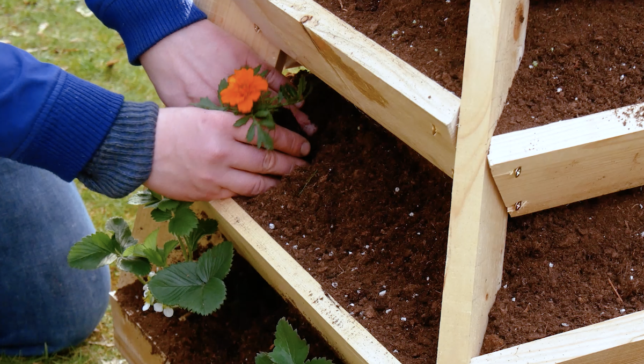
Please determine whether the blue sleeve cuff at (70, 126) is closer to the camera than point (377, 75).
no
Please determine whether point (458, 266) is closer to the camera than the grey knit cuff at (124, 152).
yes
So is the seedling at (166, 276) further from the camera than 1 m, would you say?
no
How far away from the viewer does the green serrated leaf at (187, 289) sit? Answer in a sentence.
The green serrated leaf at (187, 289) has a depth from the camera of 78.4 cm.
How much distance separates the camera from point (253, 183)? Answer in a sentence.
From the lens, point (253, 183) is about 80.3 cm away.
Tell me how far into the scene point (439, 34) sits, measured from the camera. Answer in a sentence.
The distance between the lens and point (439, 34) is 70.4 cm.
